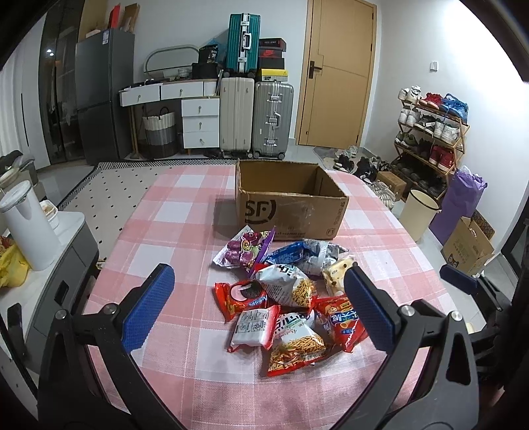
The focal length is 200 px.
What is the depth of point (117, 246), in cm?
40.0
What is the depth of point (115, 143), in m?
1.906
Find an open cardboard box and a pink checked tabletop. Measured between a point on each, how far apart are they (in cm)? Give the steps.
Open cardboard box: at (291, 202), depth ≈ 42.5 cm
Pink checked tabletop: at (172, 212), depth ≈ 52.8 cm
Gap in the image plane ≈ 30.8 cm
Depth gap = 52.8 - 42.5 = 10.3 cm
Distance = √(gap in the image plane² + depth gap²) = √(30.8² + 10.3²) = 32.5 cm
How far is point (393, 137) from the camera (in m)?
2.127
